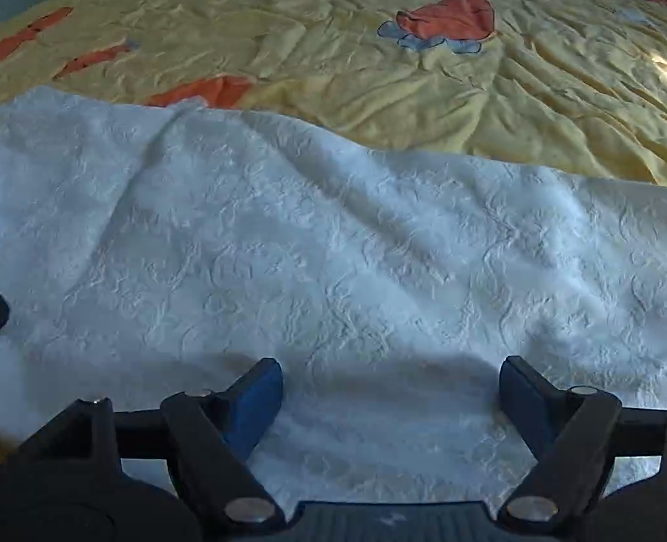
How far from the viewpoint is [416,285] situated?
17.5 centimetres

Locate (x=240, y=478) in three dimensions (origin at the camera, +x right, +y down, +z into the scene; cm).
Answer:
(-1.4, 3.0, 6.5)

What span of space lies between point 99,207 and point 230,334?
0.380 ft

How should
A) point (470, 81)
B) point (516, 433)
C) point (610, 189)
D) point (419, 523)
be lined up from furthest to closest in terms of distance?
point (470, 81), point (610, 189), point (516, 433), point (419, 523)

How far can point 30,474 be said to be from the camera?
58 mm

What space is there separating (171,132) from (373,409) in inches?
7.67

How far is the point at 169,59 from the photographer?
37.6cm

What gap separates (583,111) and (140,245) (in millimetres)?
275

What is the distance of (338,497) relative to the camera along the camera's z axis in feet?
0.397

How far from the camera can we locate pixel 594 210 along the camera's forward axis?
192mm

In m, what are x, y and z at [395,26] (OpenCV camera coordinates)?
(0.051, -0.220, 0.392)

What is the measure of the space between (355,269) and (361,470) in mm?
79

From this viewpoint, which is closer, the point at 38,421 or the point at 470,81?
the point at 38,421

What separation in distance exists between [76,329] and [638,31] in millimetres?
597

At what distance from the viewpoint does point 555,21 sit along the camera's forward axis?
0.423 metres

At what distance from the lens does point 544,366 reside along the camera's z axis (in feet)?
0.484

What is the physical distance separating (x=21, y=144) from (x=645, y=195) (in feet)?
1.239

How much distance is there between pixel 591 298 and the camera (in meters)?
0.165

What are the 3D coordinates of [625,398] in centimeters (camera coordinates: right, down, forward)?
(9.4, 4.3, 13.2)

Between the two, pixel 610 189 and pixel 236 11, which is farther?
pixel 236 11

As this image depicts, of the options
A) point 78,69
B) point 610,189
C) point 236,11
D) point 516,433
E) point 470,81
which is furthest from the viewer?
point 236,11

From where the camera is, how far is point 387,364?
0.503ft

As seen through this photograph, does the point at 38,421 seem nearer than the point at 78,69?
Yes
